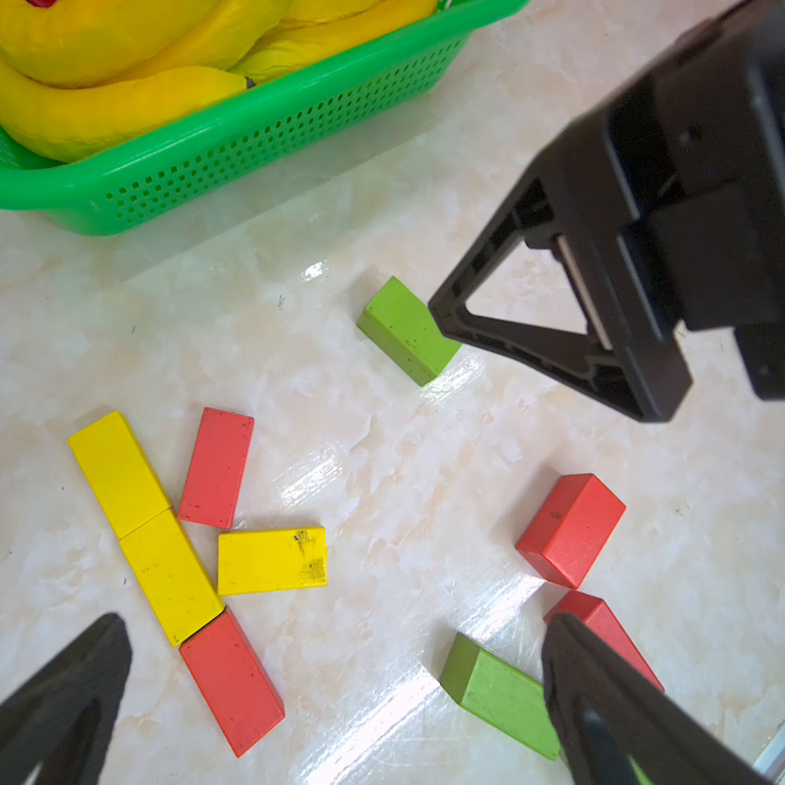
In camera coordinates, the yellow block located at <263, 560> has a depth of twenty-four centimetres.
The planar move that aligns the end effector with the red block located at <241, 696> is five centimetres left and fifteen centimetres down.
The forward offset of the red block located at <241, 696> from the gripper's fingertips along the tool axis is seven centimetres.
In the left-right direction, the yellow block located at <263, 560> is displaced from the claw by four centimetres left.
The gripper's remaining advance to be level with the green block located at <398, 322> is twenty centimetres.
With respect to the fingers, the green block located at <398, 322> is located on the right.
